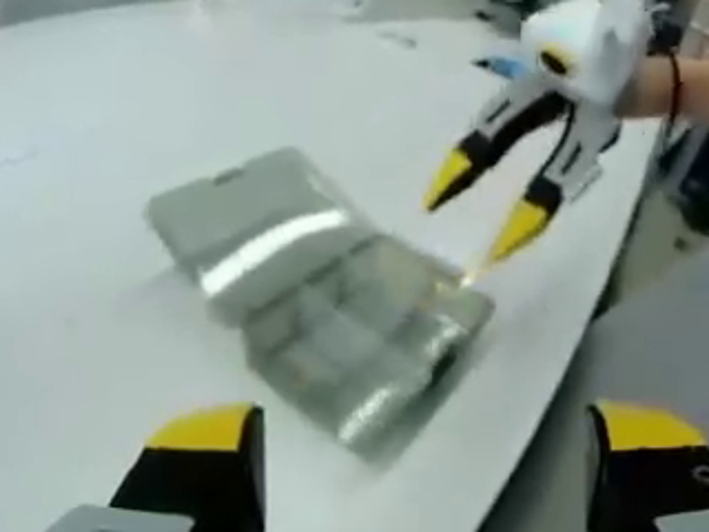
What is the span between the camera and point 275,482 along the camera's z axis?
0.272 m

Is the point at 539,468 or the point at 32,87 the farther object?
the point at 32,87

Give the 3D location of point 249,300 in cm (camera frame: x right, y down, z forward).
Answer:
(-7.5, 2.5, 32.9)

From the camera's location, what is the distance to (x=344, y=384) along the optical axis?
0.305 m

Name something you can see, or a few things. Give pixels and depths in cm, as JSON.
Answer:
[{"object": "box", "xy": [331, 302], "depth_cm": 33.3}]

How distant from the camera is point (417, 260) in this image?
0.386 metres

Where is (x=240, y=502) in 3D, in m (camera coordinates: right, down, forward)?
(-0.022, 0.044, 0.078)

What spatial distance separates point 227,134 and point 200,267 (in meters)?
0.300

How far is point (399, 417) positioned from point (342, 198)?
0.657 ft

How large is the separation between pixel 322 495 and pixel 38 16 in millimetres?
1178

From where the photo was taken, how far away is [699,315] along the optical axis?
0.301 metres

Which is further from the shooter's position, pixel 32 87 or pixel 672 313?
pixel 32 87

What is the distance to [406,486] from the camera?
11.24 inches

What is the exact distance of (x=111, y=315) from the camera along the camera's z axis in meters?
0.334

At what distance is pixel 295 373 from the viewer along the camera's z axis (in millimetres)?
317

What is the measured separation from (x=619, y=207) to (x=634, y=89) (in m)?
0.430

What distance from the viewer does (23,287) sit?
326 millimetres

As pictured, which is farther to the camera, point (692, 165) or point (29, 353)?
point (692, 165)
